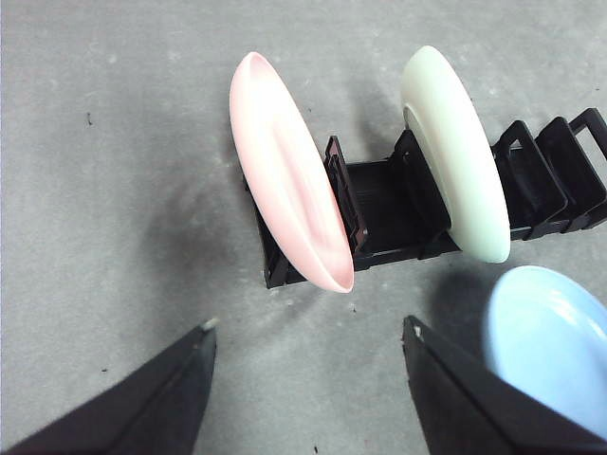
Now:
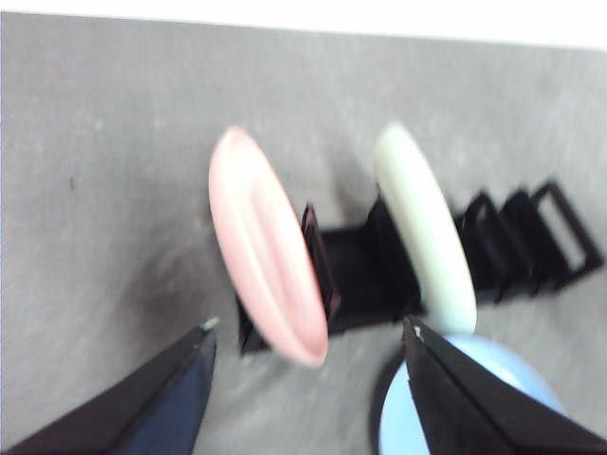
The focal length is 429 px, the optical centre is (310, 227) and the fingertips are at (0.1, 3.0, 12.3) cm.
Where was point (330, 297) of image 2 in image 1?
[356, 230]
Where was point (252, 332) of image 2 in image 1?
[279, 263]
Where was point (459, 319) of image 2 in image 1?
[491, 251]
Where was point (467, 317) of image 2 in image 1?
[500, 249]
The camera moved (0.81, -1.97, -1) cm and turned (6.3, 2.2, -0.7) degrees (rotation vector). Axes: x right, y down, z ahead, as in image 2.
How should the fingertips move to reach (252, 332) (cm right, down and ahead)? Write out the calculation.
Match in image 1: (279, 263)
Lens distortion: small
Corrected for the turn = (279, 263) rotated by (-6.3, -2.2, 0.7) degrees = (261, 311)
Shift in y = 311 - 332 = -21 px
Pixels from centre = 311 - 227 = 84 px
Depth = (focal length · move down - pixels from centre · move ahead) / shift = (429 · (-1.97) - 84 · (-1)) / (-21) = (-845.13 - (-84)) / (-21) = -761.13 / (-21) = 36.2 cm
Right of the camera = (x - centre x) · depth / focal length = (252 - 310) · 36.2 / 429 = -4.9 cm
Down from the camera = (y - centre y) · depth / focal length = (332 - 227) · 36.2 / 429 = 8.9 cm
From the fingertips = (right, down, depth) - fingertips = (-4.9, 8.9, 36.2) - (0.1, 3.0, 12.3) = (-5.0, 5.9, 23.9) cm
Between the fingers? no
